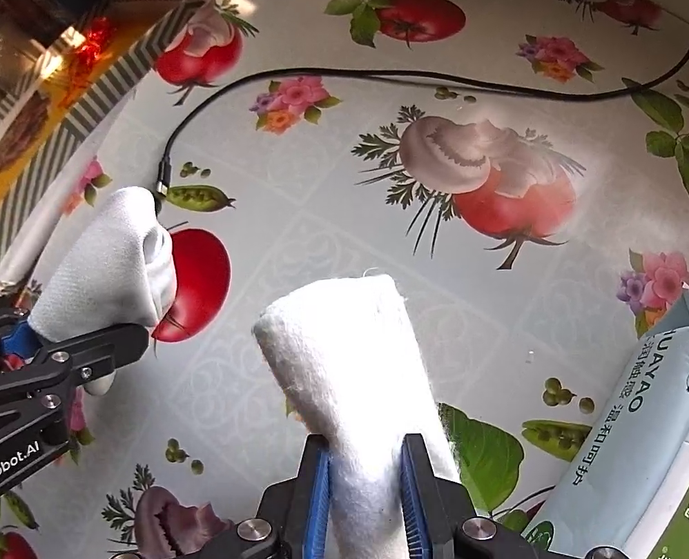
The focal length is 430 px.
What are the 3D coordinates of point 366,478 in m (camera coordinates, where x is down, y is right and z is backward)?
(0.051, 0.005, -0.100)

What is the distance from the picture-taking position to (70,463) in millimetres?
207

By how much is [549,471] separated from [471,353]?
0.06 m

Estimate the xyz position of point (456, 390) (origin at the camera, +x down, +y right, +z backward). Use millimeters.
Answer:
(48, 49, -176)

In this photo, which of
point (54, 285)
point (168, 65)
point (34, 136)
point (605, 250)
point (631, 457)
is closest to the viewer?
point (631, 457)

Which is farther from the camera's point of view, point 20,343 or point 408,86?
point 408,86

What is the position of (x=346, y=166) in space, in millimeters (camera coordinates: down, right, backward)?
(-63, 1, -232)

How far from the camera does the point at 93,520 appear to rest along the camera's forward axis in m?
0.19

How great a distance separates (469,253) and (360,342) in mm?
104

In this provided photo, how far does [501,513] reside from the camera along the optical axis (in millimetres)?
152

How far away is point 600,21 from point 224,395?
380 mm

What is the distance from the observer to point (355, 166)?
0.23 meters

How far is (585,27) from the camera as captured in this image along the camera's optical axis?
0.813 ft

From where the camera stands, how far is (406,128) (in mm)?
235

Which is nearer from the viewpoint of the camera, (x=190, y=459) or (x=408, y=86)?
(x=190, y=459)

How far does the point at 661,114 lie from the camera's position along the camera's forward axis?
20.8 cm

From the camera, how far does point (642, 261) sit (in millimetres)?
178

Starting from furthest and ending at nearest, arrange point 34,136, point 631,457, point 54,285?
1. point 34,136
2. point 54,285
3. point 631,457

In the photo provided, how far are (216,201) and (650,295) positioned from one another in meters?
0.24

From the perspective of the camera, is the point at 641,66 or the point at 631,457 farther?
the point at 641,66

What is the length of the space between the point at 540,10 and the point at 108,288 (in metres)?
0.34

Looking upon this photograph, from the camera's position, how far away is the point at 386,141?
9.20 inches

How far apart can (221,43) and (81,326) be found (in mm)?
237
